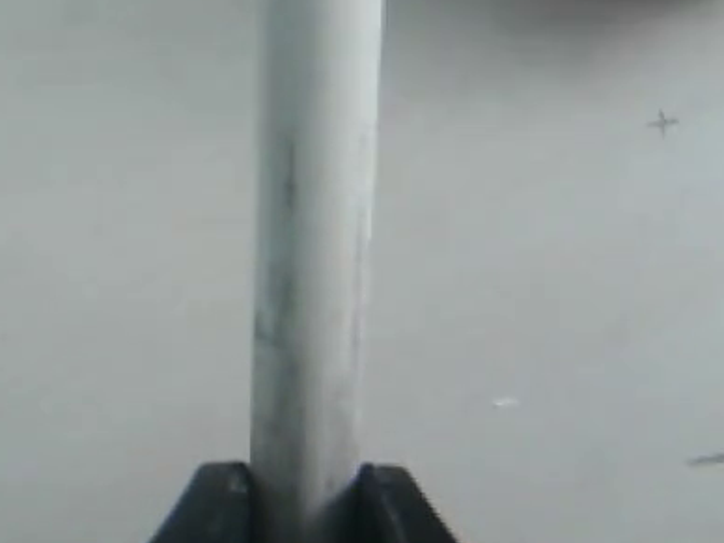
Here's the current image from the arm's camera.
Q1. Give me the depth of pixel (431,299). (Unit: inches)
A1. approximately 10.8 in

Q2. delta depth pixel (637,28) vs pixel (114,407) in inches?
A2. approximately 1.9 in

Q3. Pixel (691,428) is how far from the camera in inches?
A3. approximately 10.8 in

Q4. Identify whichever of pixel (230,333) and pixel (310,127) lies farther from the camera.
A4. pixel (230,333)

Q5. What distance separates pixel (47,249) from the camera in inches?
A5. approximately 10.4 in

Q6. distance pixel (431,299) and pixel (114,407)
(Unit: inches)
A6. approximately 3.8 in

